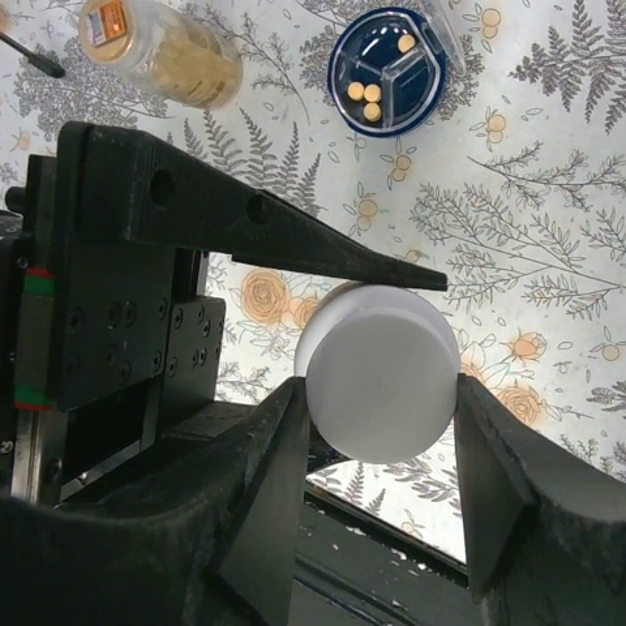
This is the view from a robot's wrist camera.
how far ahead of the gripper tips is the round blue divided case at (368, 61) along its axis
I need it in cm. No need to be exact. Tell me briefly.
About 26 cm.

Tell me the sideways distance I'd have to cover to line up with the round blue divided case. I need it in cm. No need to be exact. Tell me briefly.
1 cm left, more or less.

